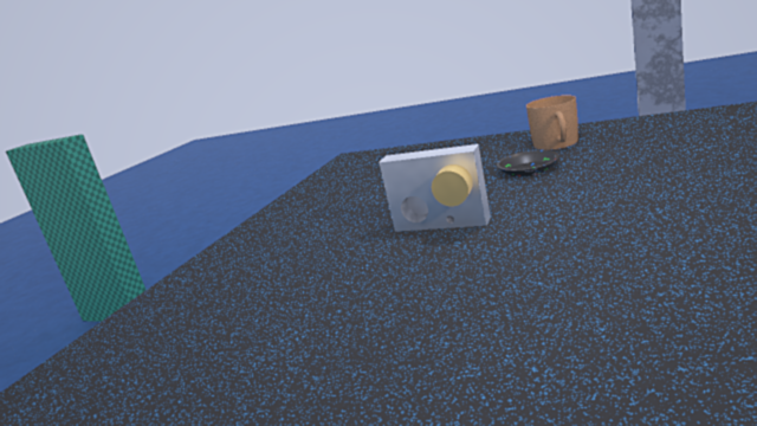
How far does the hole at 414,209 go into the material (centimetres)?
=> 2.8
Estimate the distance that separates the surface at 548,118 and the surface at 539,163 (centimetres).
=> 10.1
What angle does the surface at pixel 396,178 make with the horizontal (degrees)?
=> 90
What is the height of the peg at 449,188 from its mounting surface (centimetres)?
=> 2.7
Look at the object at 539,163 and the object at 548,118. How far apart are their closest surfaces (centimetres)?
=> 3.9
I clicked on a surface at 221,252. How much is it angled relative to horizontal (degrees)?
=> 0
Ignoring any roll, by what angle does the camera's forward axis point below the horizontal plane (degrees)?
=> 19
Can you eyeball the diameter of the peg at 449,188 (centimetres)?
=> 4.9
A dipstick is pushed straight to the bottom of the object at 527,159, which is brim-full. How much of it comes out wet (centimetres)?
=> 1.5
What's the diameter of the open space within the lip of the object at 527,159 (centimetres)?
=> 9.3
